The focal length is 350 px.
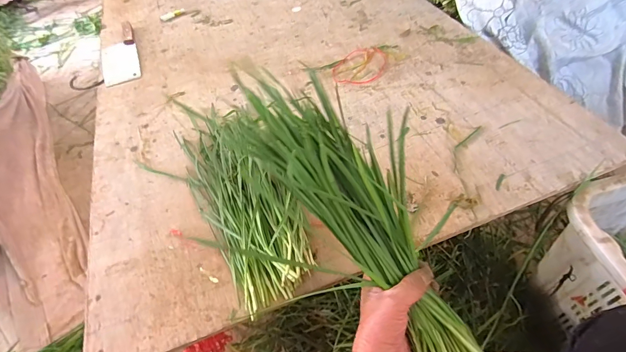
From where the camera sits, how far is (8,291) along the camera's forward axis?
0.943m

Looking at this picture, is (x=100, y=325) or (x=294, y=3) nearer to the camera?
(x=100, y=325)

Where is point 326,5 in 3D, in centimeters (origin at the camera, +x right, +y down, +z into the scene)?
(3.8, -50.4, 102.9)

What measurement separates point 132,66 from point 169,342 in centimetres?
71.9

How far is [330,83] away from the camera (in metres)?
0.796

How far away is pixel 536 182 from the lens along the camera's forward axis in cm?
57.0

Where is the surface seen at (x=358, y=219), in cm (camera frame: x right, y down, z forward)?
(4.7, 4.6, 36.2)

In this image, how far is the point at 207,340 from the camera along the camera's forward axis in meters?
0.693

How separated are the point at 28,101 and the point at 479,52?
1572 mm

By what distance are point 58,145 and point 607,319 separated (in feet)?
5.320

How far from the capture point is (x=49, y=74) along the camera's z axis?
1.643 m

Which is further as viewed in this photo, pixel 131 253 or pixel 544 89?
pixel 544 89

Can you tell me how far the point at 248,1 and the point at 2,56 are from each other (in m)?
0.980

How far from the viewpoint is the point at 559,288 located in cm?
65.6

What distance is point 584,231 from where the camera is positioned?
529 mm

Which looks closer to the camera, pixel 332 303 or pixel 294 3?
pixel 332 303

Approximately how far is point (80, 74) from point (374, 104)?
5.051ft

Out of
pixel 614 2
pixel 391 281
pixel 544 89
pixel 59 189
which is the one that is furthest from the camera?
pixel 59 189

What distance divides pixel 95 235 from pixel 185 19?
73.5 centimetres

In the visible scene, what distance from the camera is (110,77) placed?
2.829 ft

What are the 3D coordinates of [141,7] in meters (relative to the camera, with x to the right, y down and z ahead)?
(-0.550, -0.540, 1.119)

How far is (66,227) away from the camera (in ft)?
3.509

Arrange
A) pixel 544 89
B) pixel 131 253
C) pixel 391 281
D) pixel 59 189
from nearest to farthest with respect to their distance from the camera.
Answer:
1. pixel 391 281
2. pixel 131 253
3. pixel 544 89
4. pixel 59 189
